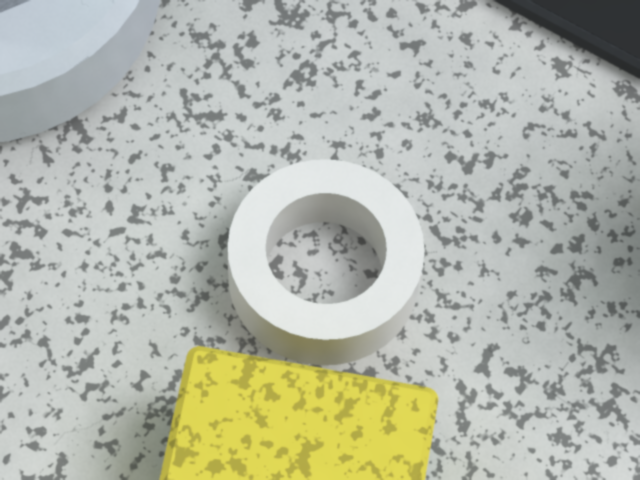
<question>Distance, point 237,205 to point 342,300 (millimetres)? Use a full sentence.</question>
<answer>A string stretched from point 237,205 to point 342,300 would measure 40 millimetres.</answer>
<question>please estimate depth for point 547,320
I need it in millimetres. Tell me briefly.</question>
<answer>The distance between the lens and point 547,320 is 637 millimetres.</answer>
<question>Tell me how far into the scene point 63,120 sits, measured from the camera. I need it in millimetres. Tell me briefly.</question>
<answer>The distance between the lens and point 63,120 is 651 millimetres.</answer>
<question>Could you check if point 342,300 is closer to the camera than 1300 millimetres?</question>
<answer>yes</answer>
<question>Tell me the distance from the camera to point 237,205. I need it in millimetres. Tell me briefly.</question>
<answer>Point 237,205 appears at a camera distance of 648 millimetres.</answer>
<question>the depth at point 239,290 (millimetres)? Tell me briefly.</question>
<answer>Looking through the camera, point 239,290 is about 617 millimetres away.</answer>
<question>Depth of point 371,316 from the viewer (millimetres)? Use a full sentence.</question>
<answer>The estimated depth of point 371,316 from the camera is 615 millimetres.</answer>
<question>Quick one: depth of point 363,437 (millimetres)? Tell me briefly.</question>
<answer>Judging by eye, point 363,437 is 580 millimetres from the camera.</answer>
